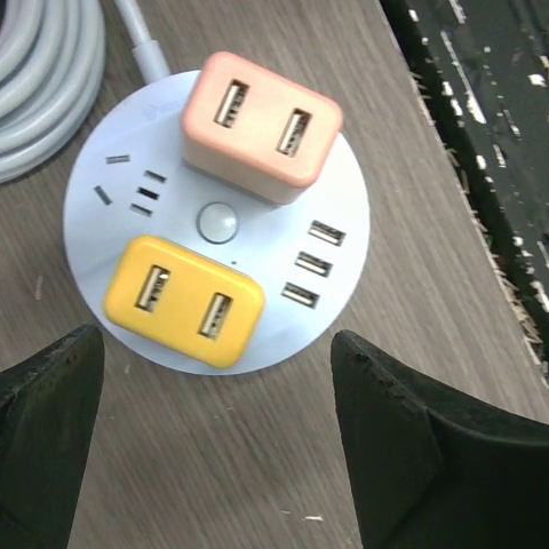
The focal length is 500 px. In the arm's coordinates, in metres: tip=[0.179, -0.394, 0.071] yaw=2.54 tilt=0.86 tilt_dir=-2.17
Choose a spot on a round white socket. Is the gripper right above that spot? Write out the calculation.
Round white socket: at (296, 245)
Spot straight below the gripper: (215, 336)
Error right in the image ≈ 0.028 m
Error up in the image ≈ 0.029 m
Image right, in the arm's axes = (cos(yaw), sin(yaw)) = (cos(2.54), sin(2.54)) = (-0.824, 0.566)
Image up, in the arm's axes = (-sin(yaw), cos(yaw)) = (-0.566, -0.824)
Move = error right · image right + error up · image up = 0.028 · (-0.824, 0.566) + 0.029 · (-0.566, -0.824) = (-0.039, -0.008) m
Goal = tip + move = (0.179, -0.394) + (-0.039, -0.008) = (0.140, -0.402) m
Distance to move = √((-0.039)² + (-0.008)²) = 0.040 m
Lined up (within 0.02 m)? 0.040 ≥ 0.02, so no
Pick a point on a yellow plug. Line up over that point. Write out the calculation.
Yellow plug: at (182, 300)
Spot straight below the gripper: (215, 336)
Error right in the image ≈ -0.008 m
Error up in the image ≈ 0.012 m
Image right, in the arm's axes = (cos(yaw), sin(yaw)) = (cos(2.54), sin(2.54)) = (-0.824, 0.566)
Image up, in the arm's axes = (-sin(yaw), cos(yaw)) = (-0.566, -0.824)
Move = error right · image right + error up · image up = -0.008 · (-0.824, 0.566) + 0.012 · (-0.566, -0.824) = (0.000, -0.014) m
Goal = tip + move = (0.179, -0.394) + (0.000, -0.014) = (0.179, -0.408) m
Distance to move = √(0.000² + (-0.014)²) = 0.014 m
Lined up already (within 0.02 m)? 0.014 < 0.02, so yes
